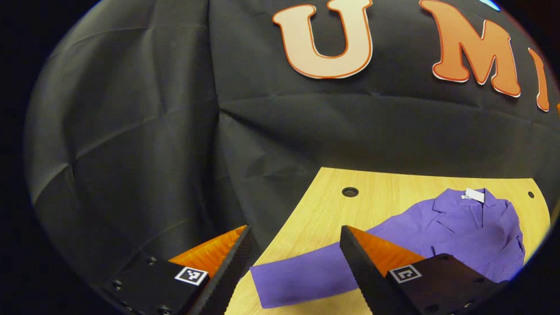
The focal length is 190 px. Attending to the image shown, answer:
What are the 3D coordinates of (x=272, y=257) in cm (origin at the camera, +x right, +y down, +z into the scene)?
(-2.2, 27.0, 37.5)

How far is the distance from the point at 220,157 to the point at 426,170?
86.1 centimetres

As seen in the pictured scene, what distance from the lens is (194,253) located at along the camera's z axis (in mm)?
99

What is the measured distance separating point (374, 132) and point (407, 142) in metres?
0.124

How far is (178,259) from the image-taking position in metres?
0.087

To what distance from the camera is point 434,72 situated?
0.308m

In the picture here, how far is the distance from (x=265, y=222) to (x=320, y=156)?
1.664 feet

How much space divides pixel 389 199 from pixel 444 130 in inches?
12.34

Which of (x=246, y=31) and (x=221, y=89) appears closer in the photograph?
(x=246, y=31)

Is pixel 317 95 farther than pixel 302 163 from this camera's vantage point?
No

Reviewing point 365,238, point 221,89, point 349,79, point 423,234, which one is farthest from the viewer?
point 221,89

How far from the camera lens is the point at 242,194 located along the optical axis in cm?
88.6

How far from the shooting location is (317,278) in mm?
293

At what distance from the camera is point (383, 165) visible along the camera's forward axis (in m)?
0.592

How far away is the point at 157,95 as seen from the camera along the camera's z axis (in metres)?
0.476

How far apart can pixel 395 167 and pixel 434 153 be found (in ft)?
0.534

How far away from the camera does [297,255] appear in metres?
0.369

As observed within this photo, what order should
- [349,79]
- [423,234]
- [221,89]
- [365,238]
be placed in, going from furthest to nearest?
1. [221,89]
2. [349,79]
3. [423,234]
4. [365,238]

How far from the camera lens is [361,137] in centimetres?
56.9

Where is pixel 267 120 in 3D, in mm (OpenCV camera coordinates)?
(-52, -169, 715)

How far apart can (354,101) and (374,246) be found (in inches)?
20.14

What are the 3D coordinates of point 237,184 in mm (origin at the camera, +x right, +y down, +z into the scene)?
(-208, 147, 869)
